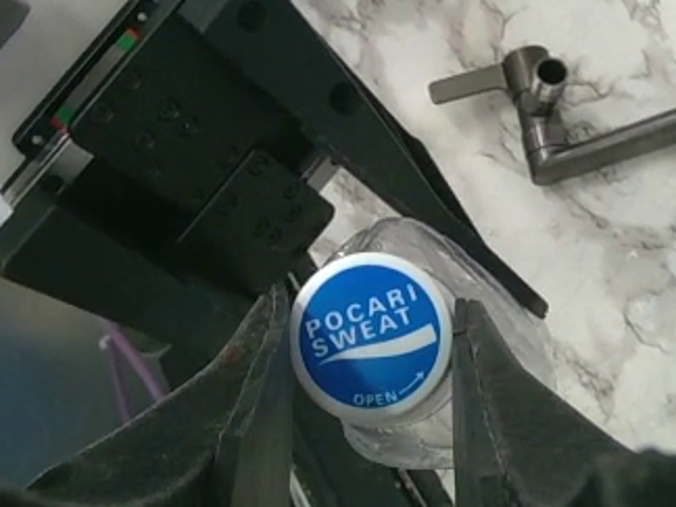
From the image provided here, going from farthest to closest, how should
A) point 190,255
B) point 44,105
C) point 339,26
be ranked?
point 339,26 → point 190,255 → point 44,105

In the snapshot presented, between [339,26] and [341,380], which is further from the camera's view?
[339,26]

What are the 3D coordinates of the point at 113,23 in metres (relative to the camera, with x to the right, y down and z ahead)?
(-0.054, -0.056, 0.202)

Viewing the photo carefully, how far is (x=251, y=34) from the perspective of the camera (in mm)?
195

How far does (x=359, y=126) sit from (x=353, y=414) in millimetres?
97

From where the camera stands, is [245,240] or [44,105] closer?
[44,105]

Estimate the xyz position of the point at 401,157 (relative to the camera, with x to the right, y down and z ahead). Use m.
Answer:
(0.017, -0.025, 0.215)

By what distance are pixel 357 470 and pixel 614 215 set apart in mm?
227

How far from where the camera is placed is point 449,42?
561 millimetres

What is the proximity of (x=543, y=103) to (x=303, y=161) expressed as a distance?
0.26 m

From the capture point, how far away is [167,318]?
214 millimetres

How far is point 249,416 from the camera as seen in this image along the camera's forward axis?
9.4cm

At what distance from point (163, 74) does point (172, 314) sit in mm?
60

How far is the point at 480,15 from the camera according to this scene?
55.1 cm

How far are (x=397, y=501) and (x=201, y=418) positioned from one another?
1.441 feet

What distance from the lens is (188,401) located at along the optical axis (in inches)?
3.89

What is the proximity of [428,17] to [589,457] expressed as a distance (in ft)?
1.76

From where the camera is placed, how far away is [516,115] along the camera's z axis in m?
0.52

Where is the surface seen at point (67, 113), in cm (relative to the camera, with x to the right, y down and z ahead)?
(-6.4, -3.3, 19.9)

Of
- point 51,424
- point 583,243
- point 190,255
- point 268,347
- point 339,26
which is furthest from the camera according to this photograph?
point 51,424

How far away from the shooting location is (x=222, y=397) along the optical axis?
100 mm

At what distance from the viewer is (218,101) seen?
0.715 ft

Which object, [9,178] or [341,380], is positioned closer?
[341,380]
